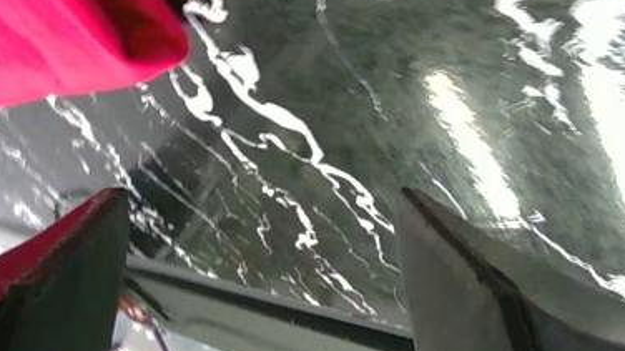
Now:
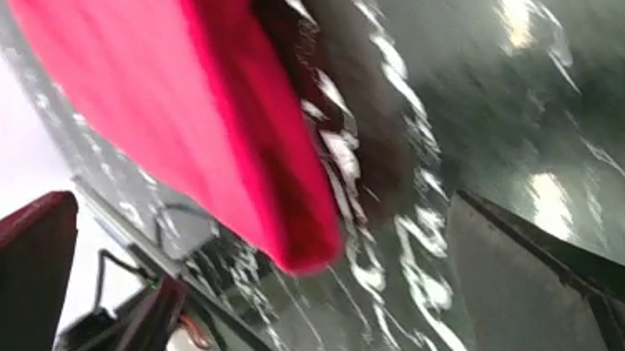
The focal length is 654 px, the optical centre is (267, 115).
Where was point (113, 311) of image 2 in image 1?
hidden
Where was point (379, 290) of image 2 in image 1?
[213, 110]
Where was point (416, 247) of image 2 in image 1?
[208, 27]
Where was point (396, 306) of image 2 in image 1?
[233, 118]
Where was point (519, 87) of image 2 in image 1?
out of view
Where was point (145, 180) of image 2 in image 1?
[13, 158]
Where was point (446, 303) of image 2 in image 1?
[257, 75]
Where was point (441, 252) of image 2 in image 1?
[225, 15]
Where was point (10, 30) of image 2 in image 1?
out of view
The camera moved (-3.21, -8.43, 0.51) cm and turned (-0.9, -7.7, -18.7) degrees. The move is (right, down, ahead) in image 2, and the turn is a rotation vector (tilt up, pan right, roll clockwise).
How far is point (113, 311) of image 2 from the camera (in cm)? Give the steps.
Same point in image 1: hidden, so can't triangulate
Estimated depth ≈ 72.8 cm
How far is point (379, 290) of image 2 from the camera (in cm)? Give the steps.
Same point in image 1: (213, 110)
Lens distortion: small
Without the rotation = (213, 110) rotated by (0.9, 7.7, 18.7) degrees = (306, 97)
Shift in y = 97 - 290 = -193 px
Pixels from centre = 97 - 115 = -18 px
Depth = (focal length · move down - pixels from centre · move ahead) / shift = (654 · (-8.43) - (-18) · 0.51) / (-193) = (-5513.22 - (-9.18)) / (-193) = -5504.04 / (-193) = 28.5 cm
